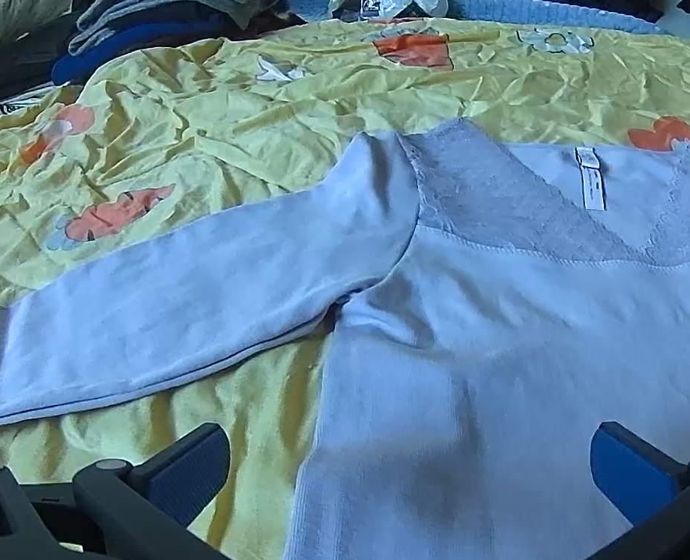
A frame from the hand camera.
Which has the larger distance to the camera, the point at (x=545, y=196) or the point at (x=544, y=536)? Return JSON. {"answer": "point at (x=545, y=196)"}
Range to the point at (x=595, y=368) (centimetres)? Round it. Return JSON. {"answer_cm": 21}
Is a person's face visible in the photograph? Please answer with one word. No
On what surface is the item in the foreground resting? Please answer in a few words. A yellow patterned bed sheet
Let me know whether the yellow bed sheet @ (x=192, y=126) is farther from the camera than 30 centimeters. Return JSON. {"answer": true}
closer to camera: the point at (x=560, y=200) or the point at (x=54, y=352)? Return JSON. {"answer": "point at (x=54, y=352)"}
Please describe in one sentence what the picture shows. A pale long-sleeved top with a lace-trimmed neckline lies spread out on a yellow patterned cloth, with two gripper jaws visible at the bottom and folded fabrics in the background.
